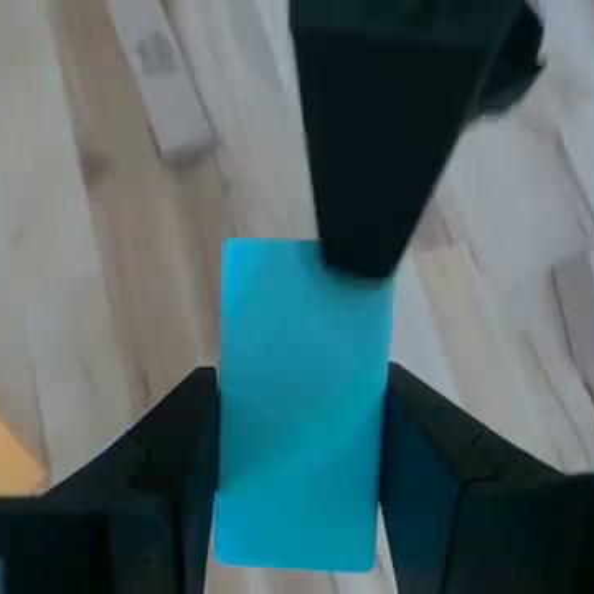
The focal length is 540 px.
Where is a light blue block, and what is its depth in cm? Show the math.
Position in the image: (307, 319)
Edges: (221, 401), (381, 409)
Size in the image = sqrt((381 - 221)**2 + (409 - 401)**2) = 160 px
True size ~ 2.7 cm
Depth = focal length * true size / size in the image = 540 * 2.7 / 160 = 9.1 cm
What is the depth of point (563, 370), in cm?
30.9
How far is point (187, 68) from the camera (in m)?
0.330
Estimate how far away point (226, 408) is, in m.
0.094
